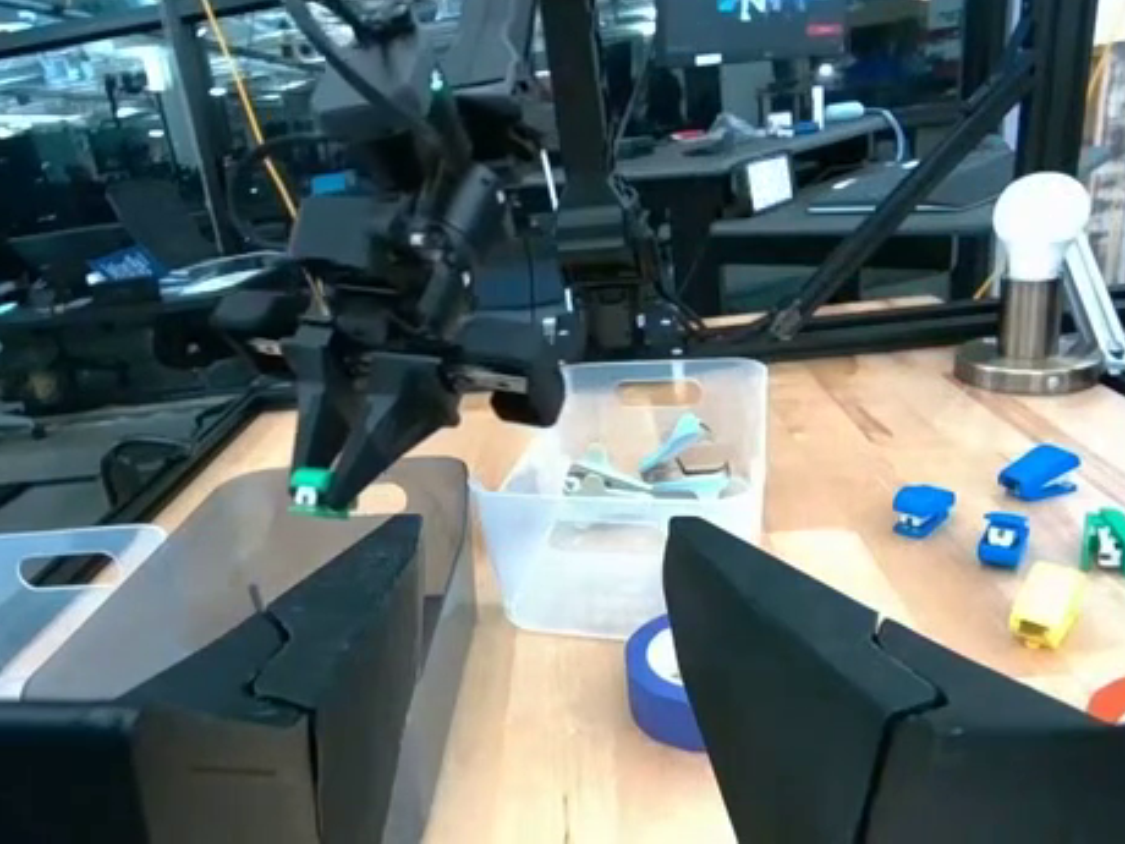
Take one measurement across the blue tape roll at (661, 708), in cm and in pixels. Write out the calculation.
True size ≈ 5.2 cm
Edge pixels: (639, 630), (671, 743)
Apparent size = √((671 − 639)² + (743 − 630)²) = 117 px
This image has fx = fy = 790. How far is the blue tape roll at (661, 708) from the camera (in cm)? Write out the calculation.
Distance from the camera = focal length × true size ÷ apparent size = 790 × 5.2 ÷ 117 = 35.1 cm
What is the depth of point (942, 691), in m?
0.061
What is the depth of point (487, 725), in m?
0.362
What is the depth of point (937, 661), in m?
0.066
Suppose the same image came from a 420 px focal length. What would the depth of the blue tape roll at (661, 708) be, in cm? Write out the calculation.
Distance from the camera = focal length × true size ÷ apparent size = 420 × 5.2 ÷ 117 = 18.7 cm
